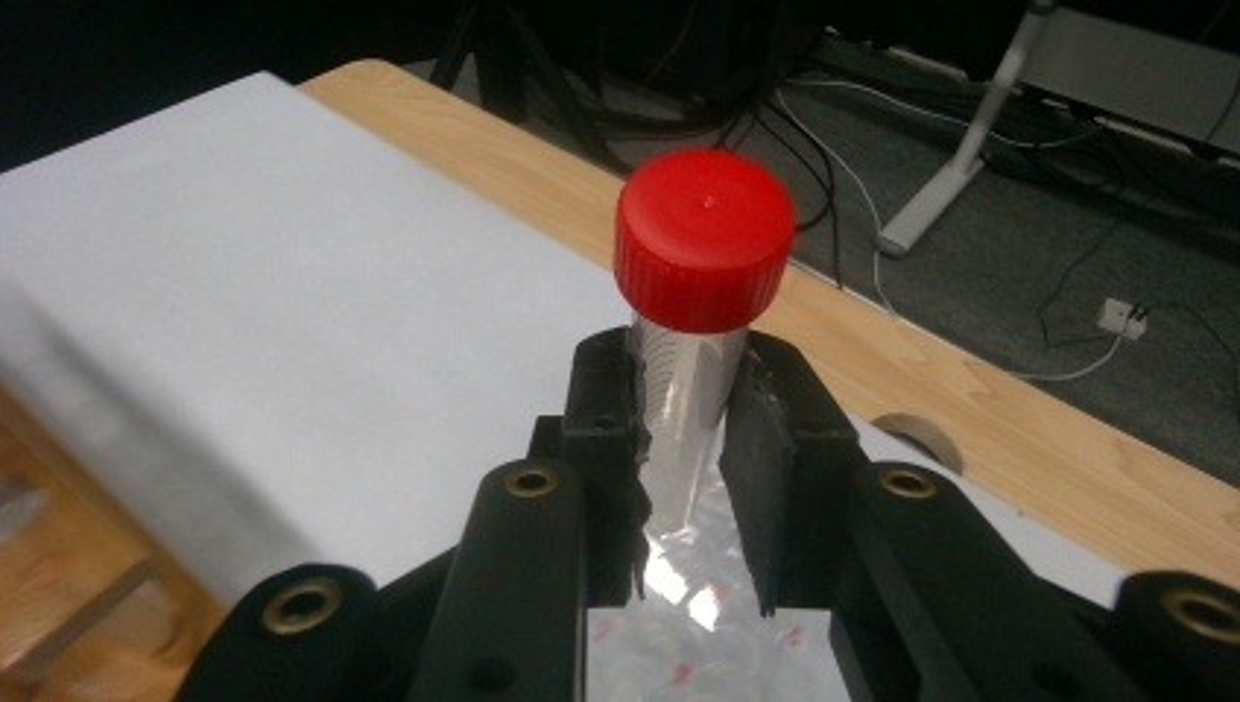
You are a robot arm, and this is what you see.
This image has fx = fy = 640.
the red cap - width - 17 millimetres
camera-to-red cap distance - 62 millimetres
